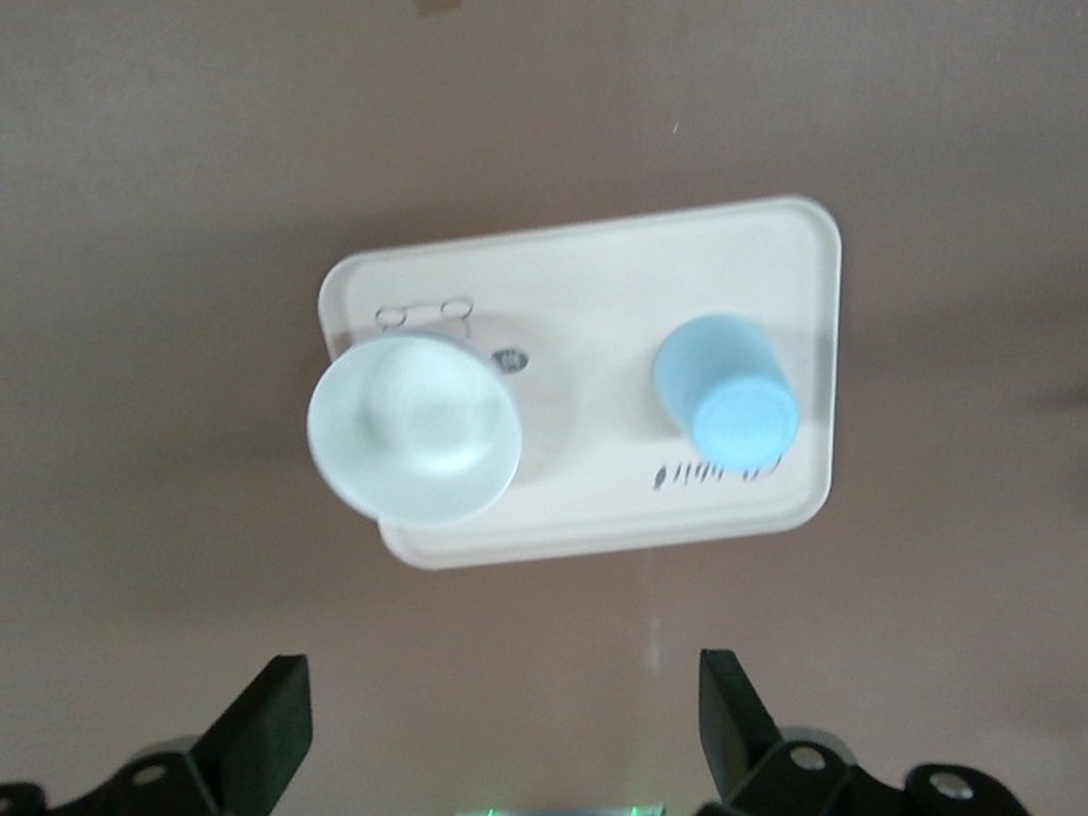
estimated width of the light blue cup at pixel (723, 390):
6.1 cm
